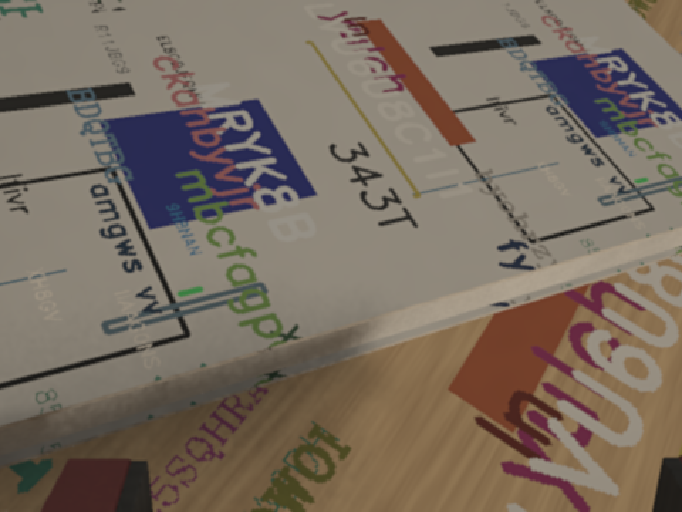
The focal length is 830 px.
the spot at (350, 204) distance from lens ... 0.151 metres.
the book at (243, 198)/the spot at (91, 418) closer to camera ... The spot at (91, 418).
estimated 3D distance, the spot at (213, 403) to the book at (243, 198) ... 0.036 metres.
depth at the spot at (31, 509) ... 0.114 metres.
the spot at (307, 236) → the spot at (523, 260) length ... 0.041 metres.
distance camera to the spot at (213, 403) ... 0.132 metres.
